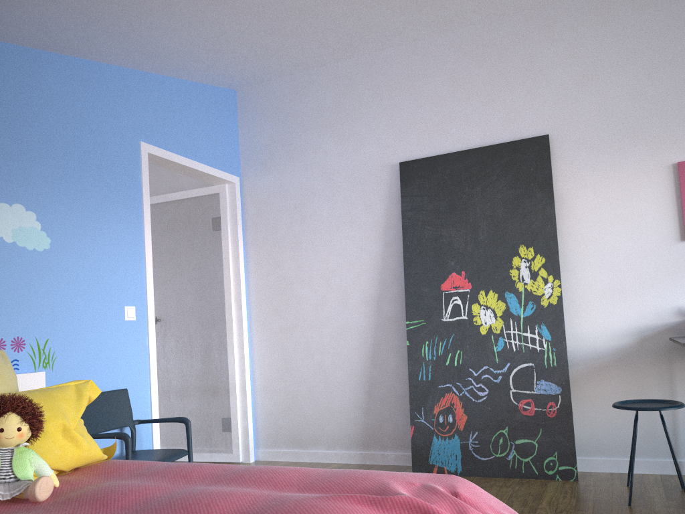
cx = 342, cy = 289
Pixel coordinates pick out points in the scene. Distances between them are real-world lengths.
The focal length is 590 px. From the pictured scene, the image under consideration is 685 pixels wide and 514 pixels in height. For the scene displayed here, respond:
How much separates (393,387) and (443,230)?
1.10m

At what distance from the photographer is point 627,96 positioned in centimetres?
344

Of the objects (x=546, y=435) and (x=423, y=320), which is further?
(x=423, y=320)

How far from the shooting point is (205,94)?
13.9 feet

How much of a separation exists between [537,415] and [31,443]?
2.59 meters

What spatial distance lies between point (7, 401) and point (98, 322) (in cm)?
140

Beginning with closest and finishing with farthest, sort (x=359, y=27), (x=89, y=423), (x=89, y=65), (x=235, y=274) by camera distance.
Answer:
(x=89, y=423) → (x=89, y=65) → (x=359, y=27) → (x=235, y=274)

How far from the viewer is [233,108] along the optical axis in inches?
179

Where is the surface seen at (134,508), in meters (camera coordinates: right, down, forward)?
(-0.56, 0.59, 1.60)

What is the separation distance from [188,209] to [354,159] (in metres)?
1.38

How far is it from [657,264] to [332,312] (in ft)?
6.75

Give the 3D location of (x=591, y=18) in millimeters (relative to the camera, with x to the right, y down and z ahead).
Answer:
(1486, -1621, 3541)

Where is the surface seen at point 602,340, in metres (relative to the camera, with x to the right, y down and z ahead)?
(1.51, 0.30, 3.45)

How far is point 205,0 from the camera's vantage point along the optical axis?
106 inches

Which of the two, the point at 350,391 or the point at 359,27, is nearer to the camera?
the point at 359,27

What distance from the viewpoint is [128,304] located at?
11.1 feet

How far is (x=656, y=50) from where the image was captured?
3.39 meters

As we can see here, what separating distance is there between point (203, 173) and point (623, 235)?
8.99ft

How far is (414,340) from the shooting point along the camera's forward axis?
148 inches

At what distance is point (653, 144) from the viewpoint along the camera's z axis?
338cm

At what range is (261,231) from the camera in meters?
4.46

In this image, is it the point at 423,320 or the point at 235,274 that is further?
the point at 235,274

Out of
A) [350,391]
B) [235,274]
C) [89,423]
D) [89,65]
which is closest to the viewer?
[89,423]
